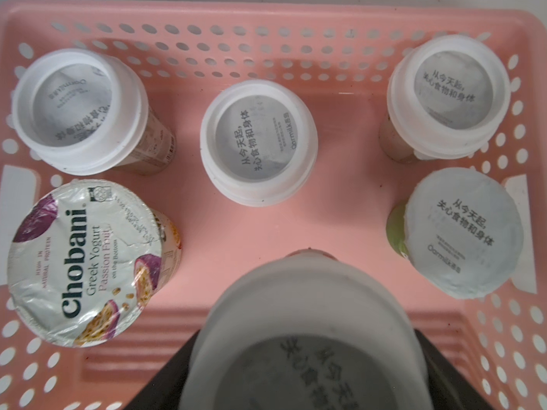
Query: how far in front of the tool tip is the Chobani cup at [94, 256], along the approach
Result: 0.065 meters
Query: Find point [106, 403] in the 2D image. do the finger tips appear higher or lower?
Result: Higher
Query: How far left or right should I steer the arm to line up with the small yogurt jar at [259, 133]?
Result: Left 0.029 meters
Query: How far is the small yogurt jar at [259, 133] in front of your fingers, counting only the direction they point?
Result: 0.096 meters
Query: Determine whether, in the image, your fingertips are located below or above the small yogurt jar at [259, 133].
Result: Below
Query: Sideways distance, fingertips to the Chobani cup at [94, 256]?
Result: Left 0.133 meters
